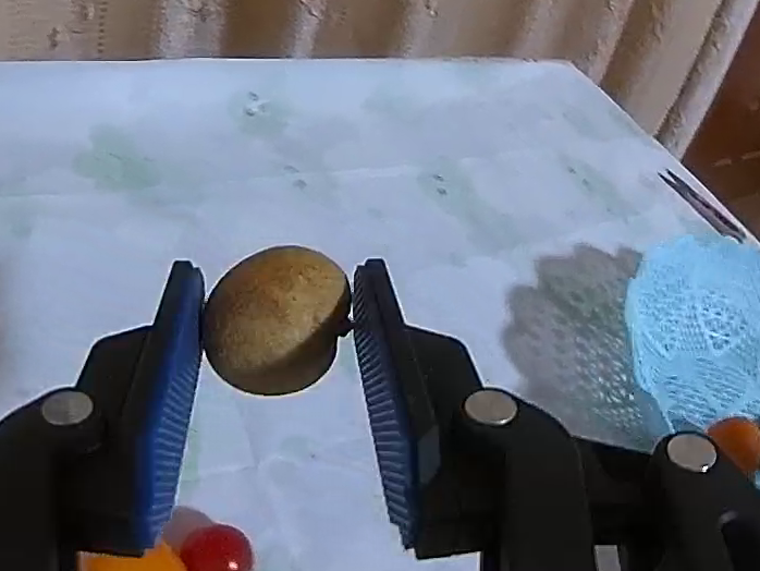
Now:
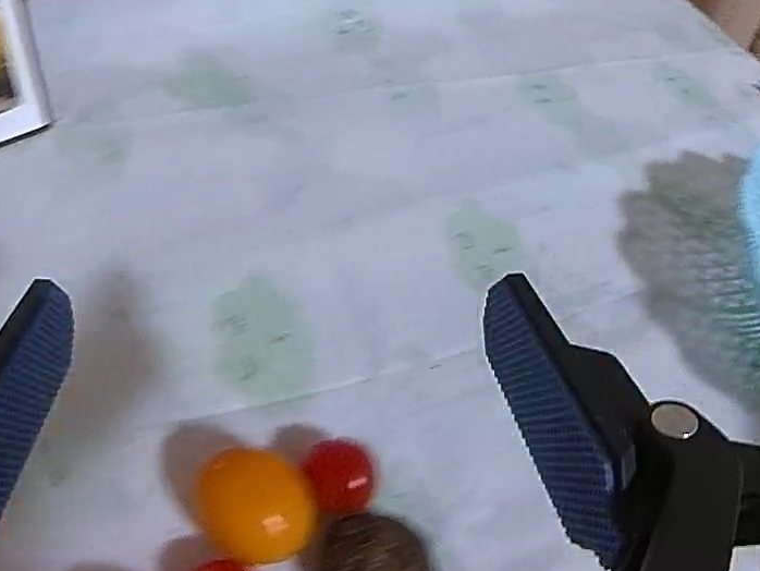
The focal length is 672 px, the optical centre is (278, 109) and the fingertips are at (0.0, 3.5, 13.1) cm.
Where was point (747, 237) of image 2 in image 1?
[635, 332]
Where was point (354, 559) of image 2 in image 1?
out of view
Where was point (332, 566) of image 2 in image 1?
out of view
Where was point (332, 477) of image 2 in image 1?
[211, 558]
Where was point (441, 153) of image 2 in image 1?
[335, 243]
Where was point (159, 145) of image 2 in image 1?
[63, 223]
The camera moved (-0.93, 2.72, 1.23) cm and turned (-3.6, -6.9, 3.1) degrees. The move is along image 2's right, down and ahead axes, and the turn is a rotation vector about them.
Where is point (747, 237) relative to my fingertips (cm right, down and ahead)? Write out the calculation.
Same point in image 1: (635, 332)
Lens distortion: too large to triangulate
Depth by eye ≈ 25.7 cm
Right of the camera ≈ 22.2 cm
Down from the camera ≈ 6.0 cm
Offset = (right, down, depth) − fingertips = (22.2, 6.0, 25.7) − (0.0, 3.5, 13.1) = (22.2, 2.5, 12.6) cm
Would closing now pinch that exact spot? no
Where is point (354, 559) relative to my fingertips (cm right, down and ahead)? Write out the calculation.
Same point in image 1: out of view, so can't triangulate
Depth by eye ≈ 18.1 cm
Right of the camera ≈ 2.5 cm
Down from the camera ≈ 14.6 cm
Offset = (right, down, depth) − fingertips = (2.5, 14.6, 18.1) − (0.0, 3.5, 13.1) = (2.5, 11.1, 5.0) cm
Would closing now pinch that exact spot? no
